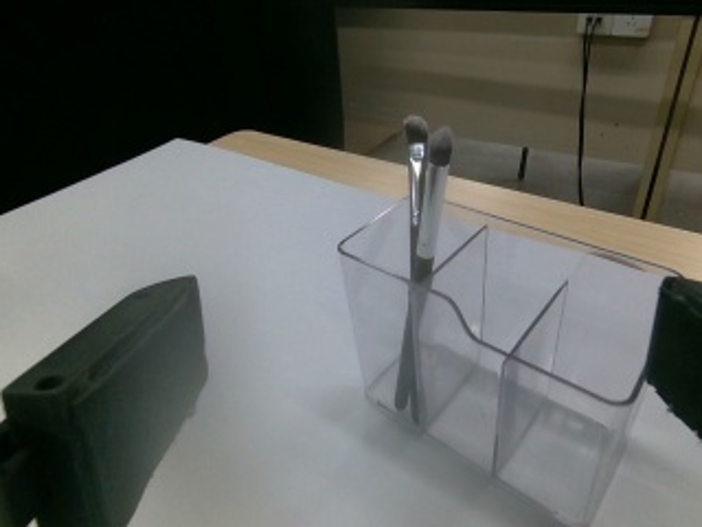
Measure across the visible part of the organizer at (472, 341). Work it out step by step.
Physical span ≈ 11.1 cm
Edge pixels: (452, 447), (519, 224)
Apparent span = √((519 - 452)² + (447 - 224)²) = 233 px
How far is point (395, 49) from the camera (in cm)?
154.7
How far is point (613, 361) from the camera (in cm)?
21.3
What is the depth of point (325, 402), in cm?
26.7
